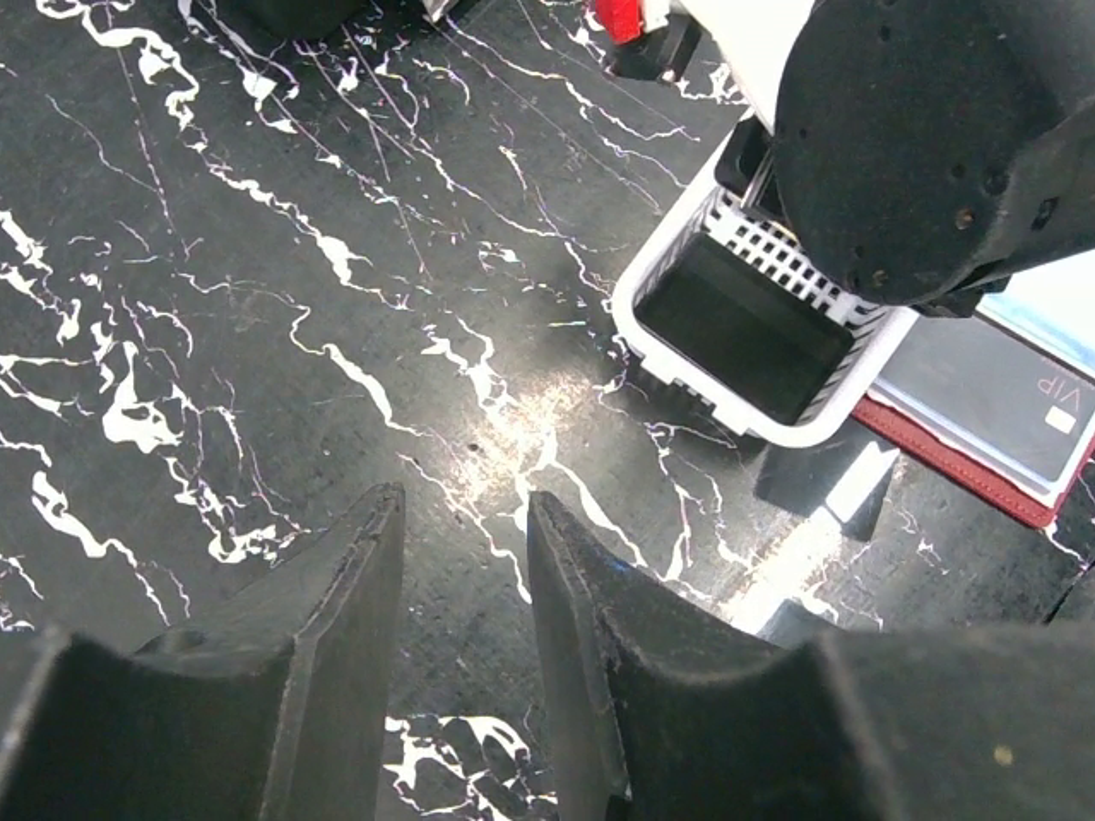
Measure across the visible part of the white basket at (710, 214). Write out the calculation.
True size ≈ 10.7 cm
Edges: (650, 237), (859, 398)
Apparent size = √((859 - 650)² + (398 - 237)²) = 264 px
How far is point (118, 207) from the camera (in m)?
0.378
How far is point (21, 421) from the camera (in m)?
0.354
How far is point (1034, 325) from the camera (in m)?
0.331
